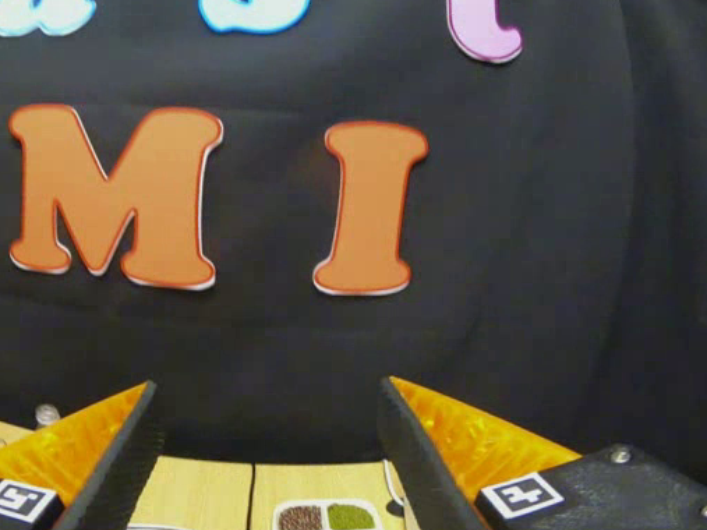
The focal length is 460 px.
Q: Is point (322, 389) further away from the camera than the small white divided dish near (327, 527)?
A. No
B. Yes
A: B
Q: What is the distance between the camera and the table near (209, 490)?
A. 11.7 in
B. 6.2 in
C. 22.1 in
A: C
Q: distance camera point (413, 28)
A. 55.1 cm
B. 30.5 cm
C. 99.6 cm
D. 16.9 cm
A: A
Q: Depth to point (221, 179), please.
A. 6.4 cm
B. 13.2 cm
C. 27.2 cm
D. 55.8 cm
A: D
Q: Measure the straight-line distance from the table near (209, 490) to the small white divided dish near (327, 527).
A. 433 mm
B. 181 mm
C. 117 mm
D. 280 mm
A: B
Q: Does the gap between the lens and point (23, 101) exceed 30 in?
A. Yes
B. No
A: B
